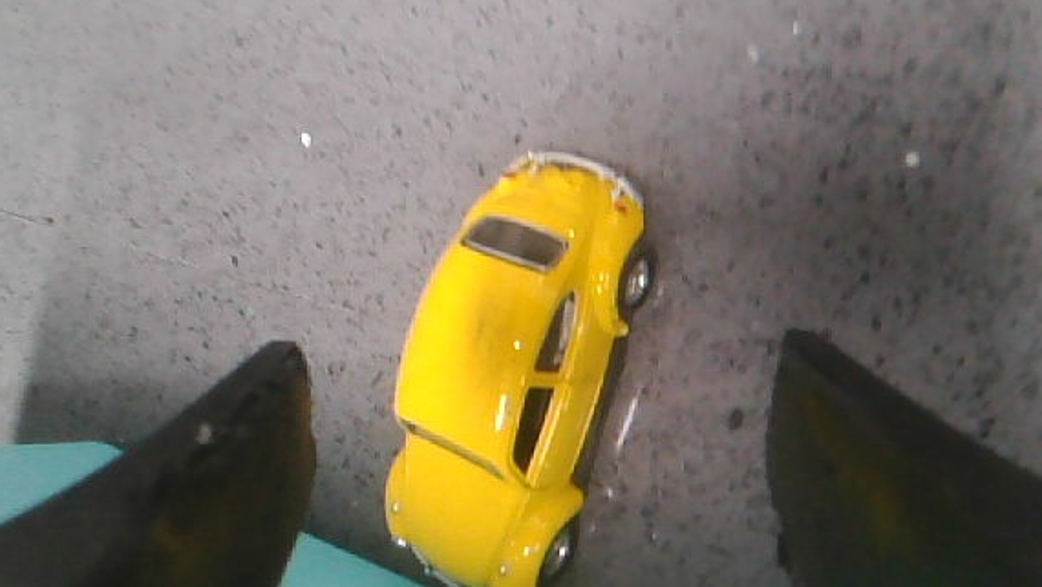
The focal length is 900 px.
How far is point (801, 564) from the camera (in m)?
0.105
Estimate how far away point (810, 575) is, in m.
0.102
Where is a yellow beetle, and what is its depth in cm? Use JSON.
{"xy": [540, 280], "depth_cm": 20.1}
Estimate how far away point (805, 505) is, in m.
0.102
